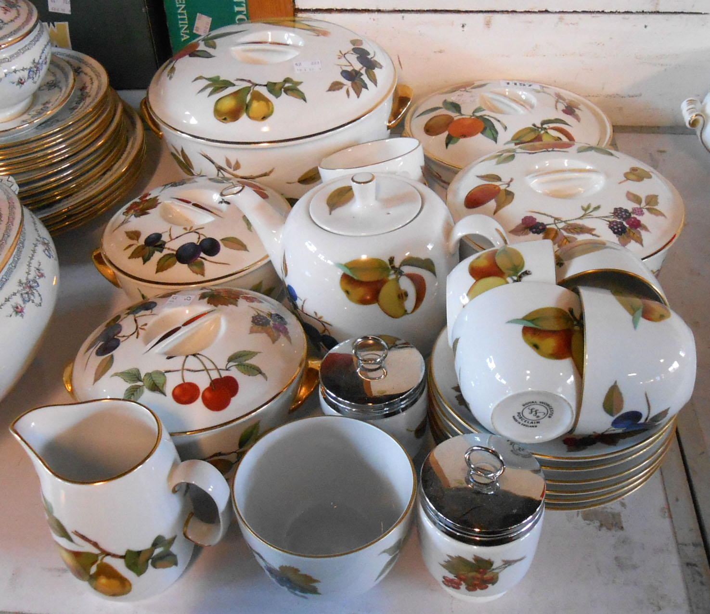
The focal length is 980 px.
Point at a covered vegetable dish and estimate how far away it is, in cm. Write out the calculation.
Pixel: (272, 99)
Edges: (146, 119), (395, 82)
Size in pixels = √((395 - 146)² + (119 - 82)²) = 252 px
Physical size ≈ 21.0 cm
Distance from the camera = focal length × physical size / size in pixels = 980 × 21.0 / 252 = 81.7 cm
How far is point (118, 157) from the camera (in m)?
0.93
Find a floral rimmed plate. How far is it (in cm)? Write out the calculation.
Pixel: (545, 450)
Edges: (430, 377), (630, 454)
Size in pixels = √((630 - 430)² + (454 - 377)²) = 214 px
Physical size ≈ 13.3 cm
Distance from the camera = focal length × physical size / size in pixels = 980 × 13.3 / 214 = 60.9 cm
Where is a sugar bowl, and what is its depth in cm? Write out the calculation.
Pixel: (479, 514)
Edges: (475, 600), (484, 434)
Size in pixels = √((484 - 475)² + (600 - 434)²) = 166 px
Physical size ≈ 9.6 cm
Distance from the camera = focal length × physical size / size in pixels = 980 × 9.6 / 166 = 56.7 cm
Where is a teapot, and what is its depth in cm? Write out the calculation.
Pixel: (366, 255)
Edges: (221, 193), (506, 242)
Size in pixels = √((506 - 221)² + (242 - 193)²) = 289 px
Physical size ≈ 20.4 cm
Distance from the camera = focal length × physical size / size in pixels = 980 × 20.4 / 289 = 69.2 cm
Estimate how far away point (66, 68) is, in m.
0.94
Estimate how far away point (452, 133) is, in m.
0.87
